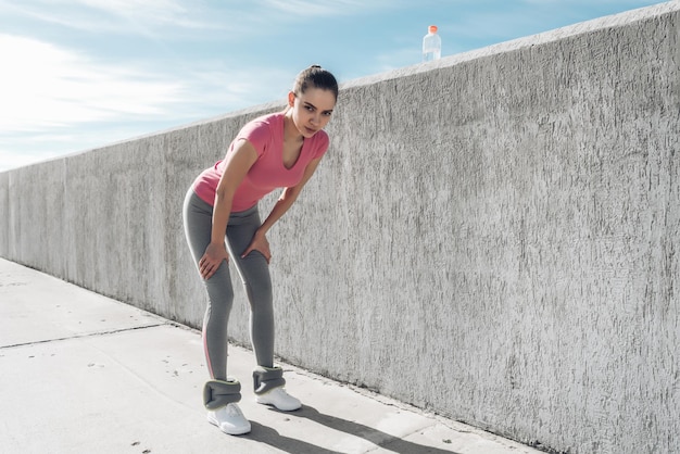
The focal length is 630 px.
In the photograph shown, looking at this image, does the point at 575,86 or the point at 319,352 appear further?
the point at 319,352

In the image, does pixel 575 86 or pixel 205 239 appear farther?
pixel 205 239

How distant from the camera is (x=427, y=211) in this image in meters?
3.07

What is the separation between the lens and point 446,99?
9.71 ft

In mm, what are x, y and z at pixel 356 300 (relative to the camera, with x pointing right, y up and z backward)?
(94, -408, -3502)

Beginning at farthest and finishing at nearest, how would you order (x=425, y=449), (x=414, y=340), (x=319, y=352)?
(x=319, y=352) > (x=414, y=340) > (x=425, y=449)

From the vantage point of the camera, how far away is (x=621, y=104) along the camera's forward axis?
2.35 m

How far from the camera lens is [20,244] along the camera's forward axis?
11086mm

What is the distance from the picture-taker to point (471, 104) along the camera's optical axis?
9.36 ft

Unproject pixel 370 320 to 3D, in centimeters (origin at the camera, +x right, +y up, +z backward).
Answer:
(17, -51, -342)

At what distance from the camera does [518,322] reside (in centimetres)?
271

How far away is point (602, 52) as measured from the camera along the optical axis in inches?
94.6

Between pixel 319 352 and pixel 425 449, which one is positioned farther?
pixel 319 352

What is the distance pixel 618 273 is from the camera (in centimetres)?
237

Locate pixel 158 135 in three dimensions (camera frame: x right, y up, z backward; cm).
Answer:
(-165, 83, -570)

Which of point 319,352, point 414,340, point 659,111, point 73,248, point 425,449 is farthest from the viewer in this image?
point 73,248

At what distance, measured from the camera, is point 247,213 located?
125 inches

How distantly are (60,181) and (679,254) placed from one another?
8138 millimetres

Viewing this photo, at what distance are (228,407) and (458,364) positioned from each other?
1103mm

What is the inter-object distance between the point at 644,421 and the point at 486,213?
103 centimetres

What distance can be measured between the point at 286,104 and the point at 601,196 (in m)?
2.18

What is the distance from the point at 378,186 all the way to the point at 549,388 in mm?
1321

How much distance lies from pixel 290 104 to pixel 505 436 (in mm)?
1782
